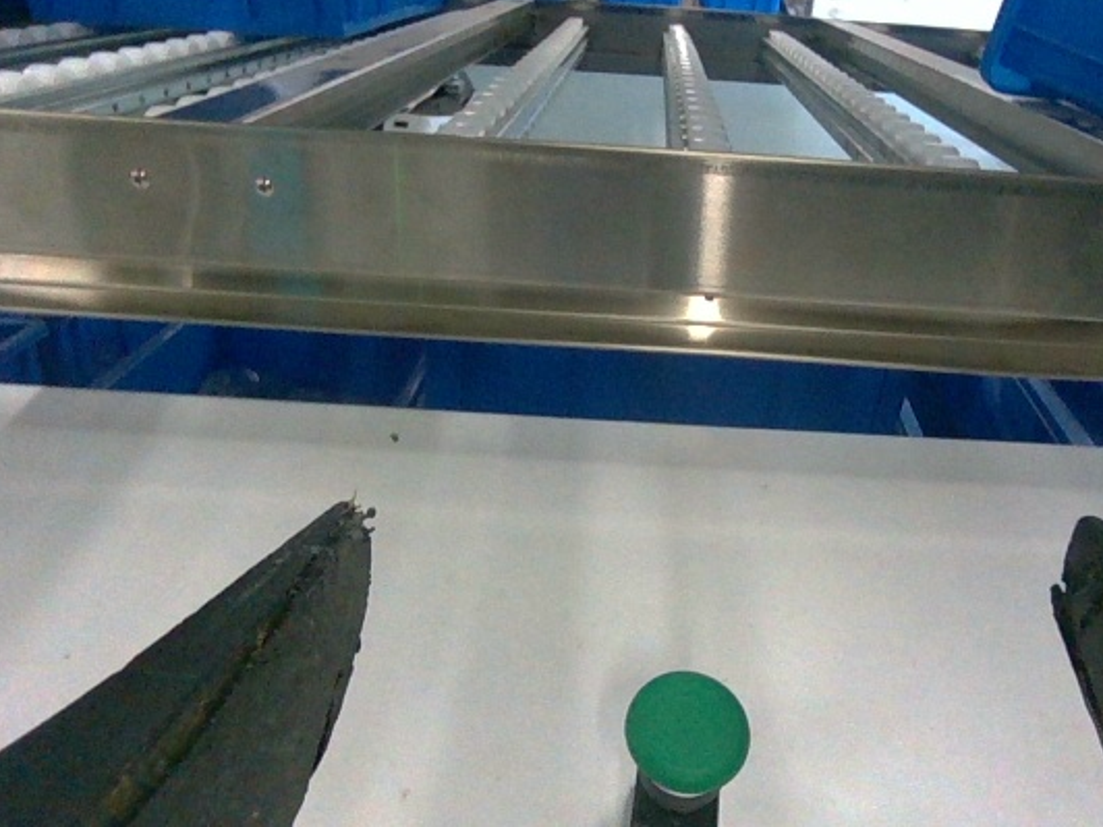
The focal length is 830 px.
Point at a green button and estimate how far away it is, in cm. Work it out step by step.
Location: (685, 730)
Endpoints: (642, 688), (731, 778)
Size in pixels = √((731 - 642)² + (778 - 688)²) = 127 px
True size ≈ 3.6 cm
Depth = focal length × true size / size in pixels = 830 × 3.6 / 127 = 23.5 cm
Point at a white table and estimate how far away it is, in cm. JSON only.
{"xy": [583, 517], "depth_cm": 41.9}
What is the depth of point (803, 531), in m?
0.422
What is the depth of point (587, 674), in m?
0.343
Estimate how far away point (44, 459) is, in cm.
43.1
